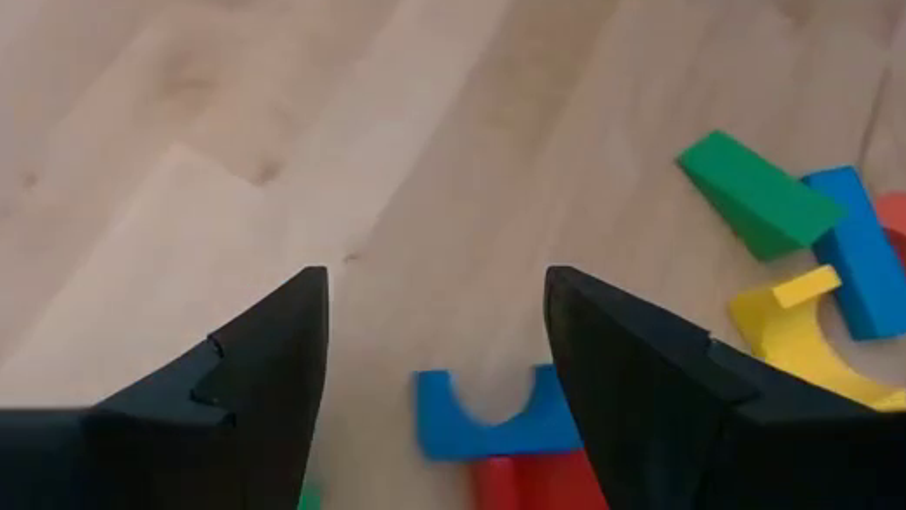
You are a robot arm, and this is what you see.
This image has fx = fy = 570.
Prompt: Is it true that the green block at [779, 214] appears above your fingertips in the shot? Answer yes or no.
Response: Yes

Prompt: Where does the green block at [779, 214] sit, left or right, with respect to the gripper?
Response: right

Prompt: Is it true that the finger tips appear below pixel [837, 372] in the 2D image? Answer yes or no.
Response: No

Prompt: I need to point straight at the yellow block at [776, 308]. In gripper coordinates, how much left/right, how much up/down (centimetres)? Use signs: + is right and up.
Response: 14.7, -6.0

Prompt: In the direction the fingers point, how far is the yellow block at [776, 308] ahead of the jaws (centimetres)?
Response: 9.9

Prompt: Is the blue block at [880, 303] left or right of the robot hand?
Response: right

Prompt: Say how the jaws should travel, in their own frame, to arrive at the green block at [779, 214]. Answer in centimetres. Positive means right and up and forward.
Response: 16.2, -3.2, 12.9

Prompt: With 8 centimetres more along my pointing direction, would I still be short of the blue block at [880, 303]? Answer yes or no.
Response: Yes

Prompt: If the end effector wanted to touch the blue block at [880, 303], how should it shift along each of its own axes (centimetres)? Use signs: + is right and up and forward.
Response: 20.4, -6.7, 11.4

